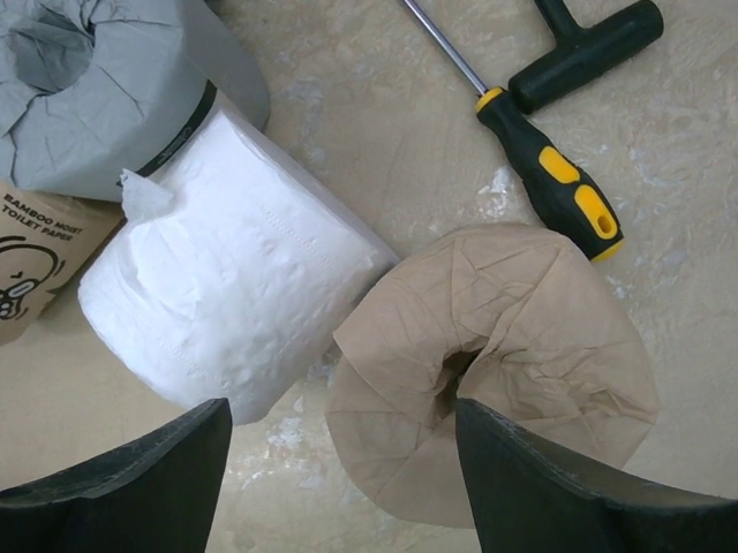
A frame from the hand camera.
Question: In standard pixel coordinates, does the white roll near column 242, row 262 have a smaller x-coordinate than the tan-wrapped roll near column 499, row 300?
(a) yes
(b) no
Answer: (a) yes

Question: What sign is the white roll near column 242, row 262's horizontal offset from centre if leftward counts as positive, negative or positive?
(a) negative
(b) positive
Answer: (b) positive

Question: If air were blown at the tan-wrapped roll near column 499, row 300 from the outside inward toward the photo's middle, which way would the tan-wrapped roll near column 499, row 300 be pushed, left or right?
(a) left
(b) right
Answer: (a) left

